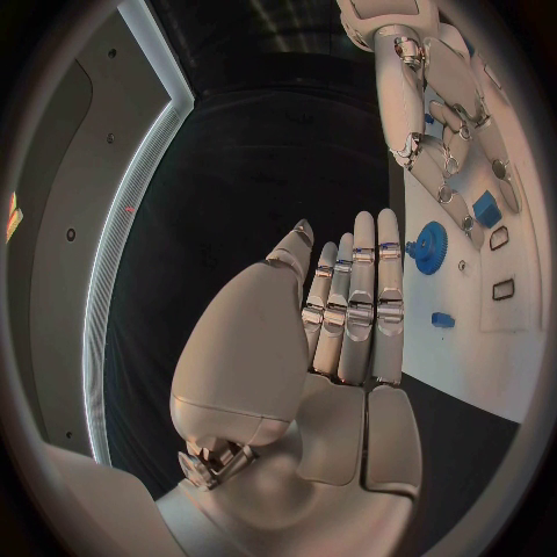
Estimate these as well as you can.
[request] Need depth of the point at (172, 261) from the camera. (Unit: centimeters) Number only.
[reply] 76.7
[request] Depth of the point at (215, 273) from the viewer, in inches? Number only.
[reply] 26.4
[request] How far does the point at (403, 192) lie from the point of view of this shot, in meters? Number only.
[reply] 0.258
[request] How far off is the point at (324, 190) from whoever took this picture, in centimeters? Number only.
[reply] 62.6
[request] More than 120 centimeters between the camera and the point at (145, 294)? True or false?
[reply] false
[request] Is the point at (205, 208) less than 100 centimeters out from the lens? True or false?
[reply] true
